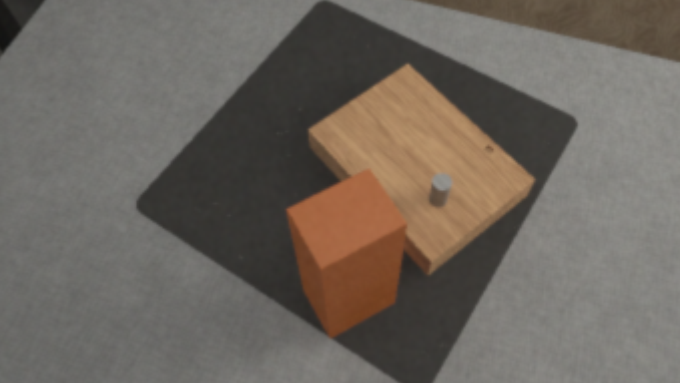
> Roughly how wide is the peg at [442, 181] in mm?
21
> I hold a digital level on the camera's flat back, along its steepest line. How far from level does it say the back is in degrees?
28
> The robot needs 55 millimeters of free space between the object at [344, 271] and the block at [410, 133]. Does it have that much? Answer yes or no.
No.
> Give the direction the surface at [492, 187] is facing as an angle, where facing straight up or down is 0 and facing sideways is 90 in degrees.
0
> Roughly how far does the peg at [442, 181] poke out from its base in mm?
41
